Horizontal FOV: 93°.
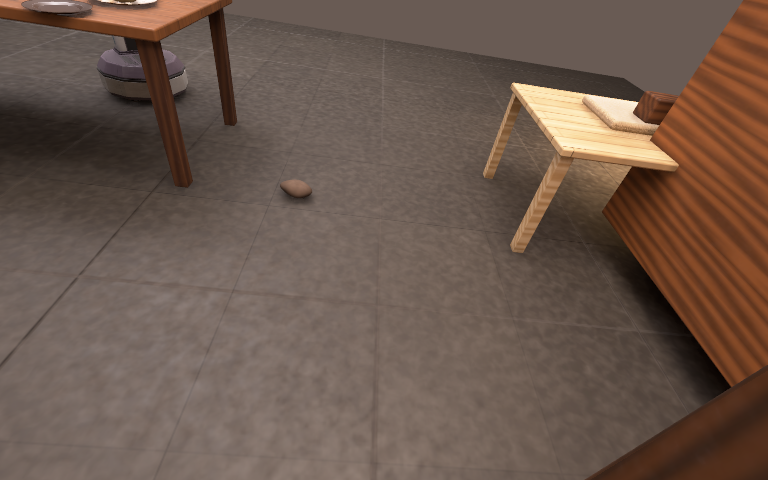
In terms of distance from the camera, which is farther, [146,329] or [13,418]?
[146,329]

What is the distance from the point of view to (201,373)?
122.8 centimetres

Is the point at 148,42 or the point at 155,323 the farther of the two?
the point at 148,42

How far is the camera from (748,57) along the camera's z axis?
1341mm

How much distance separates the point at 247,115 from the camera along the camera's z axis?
271.6cm

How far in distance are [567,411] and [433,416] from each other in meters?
0.503

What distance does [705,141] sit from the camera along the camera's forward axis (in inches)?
57.93

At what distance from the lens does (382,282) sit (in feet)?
5.430

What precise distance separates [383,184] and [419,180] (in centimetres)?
25.8

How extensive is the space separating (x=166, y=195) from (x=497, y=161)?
1.987 meters

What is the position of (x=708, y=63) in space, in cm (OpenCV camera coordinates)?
(133.5, -72.6, 149.7)

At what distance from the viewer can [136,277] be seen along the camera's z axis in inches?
58.34

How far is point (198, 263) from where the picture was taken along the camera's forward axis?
5.195ft

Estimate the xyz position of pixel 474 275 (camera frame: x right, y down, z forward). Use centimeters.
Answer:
(44.2, 17.3, 177.6)

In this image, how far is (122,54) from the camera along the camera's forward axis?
2.588m

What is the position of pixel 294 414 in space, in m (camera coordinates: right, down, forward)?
(-0.288, 0.562, 1.172)

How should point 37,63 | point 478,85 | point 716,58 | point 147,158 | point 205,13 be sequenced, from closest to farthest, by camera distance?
point 716,58, point 205,13, point 147,158, point 37,63, point 478,85

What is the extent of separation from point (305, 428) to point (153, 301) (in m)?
0.783

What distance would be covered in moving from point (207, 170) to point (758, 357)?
8.409ft

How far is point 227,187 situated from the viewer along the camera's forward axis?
2020 millimetres

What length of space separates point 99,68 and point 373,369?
2.799 metres

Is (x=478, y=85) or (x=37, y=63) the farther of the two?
(x=478, y=85)

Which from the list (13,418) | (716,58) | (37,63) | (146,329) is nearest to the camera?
(13,418)
